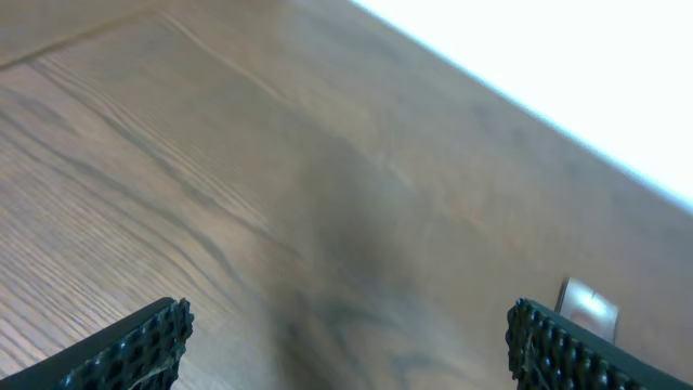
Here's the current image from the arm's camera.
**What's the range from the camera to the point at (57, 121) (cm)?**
41.7 centimeters

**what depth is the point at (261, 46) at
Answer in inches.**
22.9 inches

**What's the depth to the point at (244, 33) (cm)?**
58.9 centimeters

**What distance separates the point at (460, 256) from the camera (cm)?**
46.4 centimeters

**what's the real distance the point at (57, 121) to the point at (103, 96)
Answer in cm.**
6.0 centimeters

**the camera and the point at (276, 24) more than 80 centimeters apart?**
no

